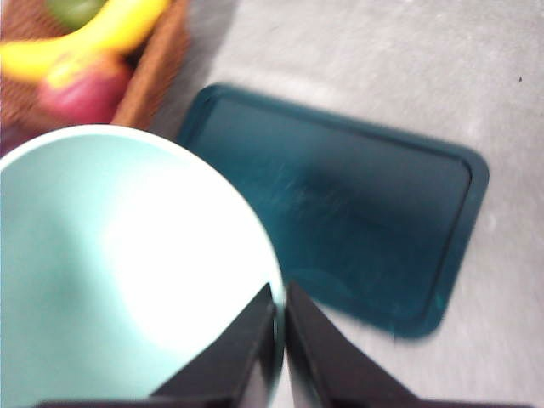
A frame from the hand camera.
> So how far away from us is pixel column 384, row 22 in this picture, in centimeters?
35.7 cm
> So how far away from us is pixel column 331, row 36 in this picture, in centimeters?
36.5 cm
> So how far away from us is pixel column 450, row 233 in this picture, in centimeters?
29.6 cm
> So how far away from us is pixel column 283, row 237 in this picture, in centimeters?
32.4 cm
> So how far away from us is pixel column 100, row 152 in this picture, in centimeters?
14.1 cm
> So how far away from us is pixel column 201, row 109 in this picture, in centimeters?
37.0 cm
> depth of pixel column 343, row 356
(Unit: centimeters)
7.8 cm
> How much distance lies between pixel column 201, row 109 and pixel column 100, row 152, point to point, in centimeters?
23.9 cm
